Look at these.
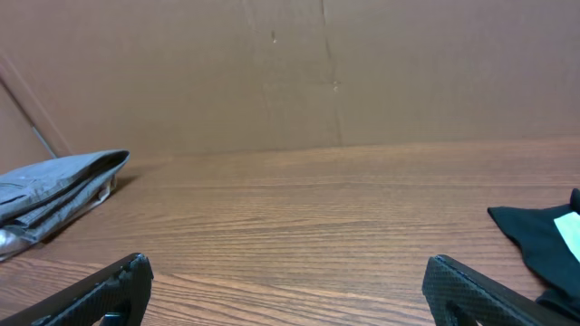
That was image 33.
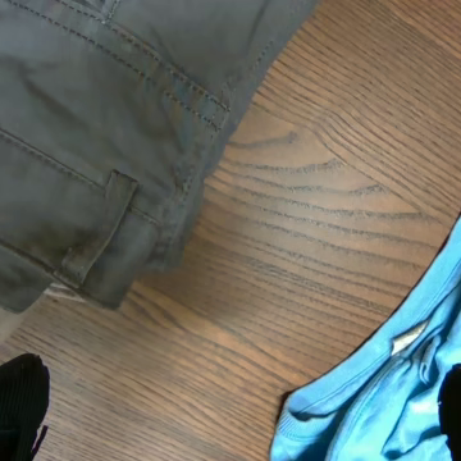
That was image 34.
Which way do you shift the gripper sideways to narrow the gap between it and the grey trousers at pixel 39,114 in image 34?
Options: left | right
left
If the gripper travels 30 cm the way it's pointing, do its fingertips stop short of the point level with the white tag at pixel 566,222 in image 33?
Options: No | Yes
No
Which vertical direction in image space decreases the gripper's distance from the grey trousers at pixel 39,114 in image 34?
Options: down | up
up
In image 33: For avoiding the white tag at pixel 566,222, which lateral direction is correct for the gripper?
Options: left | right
left
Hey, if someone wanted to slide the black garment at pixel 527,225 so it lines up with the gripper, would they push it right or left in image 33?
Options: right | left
left
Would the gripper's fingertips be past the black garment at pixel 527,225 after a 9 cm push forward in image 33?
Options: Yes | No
No
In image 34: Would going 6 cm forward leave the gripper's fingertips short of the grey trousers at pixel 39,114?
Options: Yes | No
Yes
